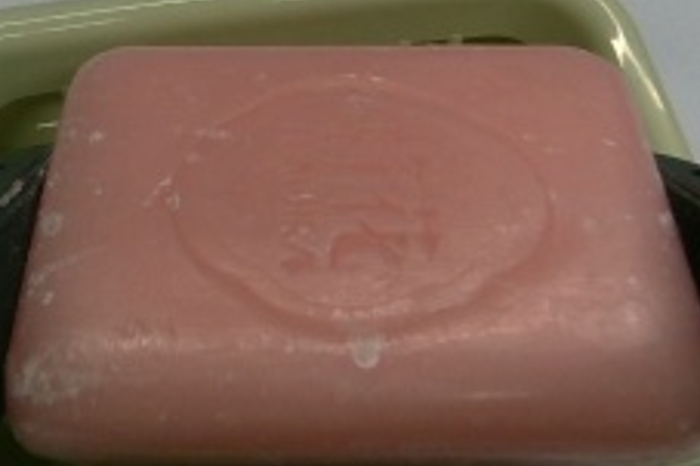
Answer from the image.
[INFO] the pink soap at pixel column 362, row 276 grasp width (inches): 1.7
[INFO] the pink soap at pixel column 362, row 276 span (inches): 2.7
[INFO] measured depth of the pink soap at pixel column 362, row 276 (inches): 2.6
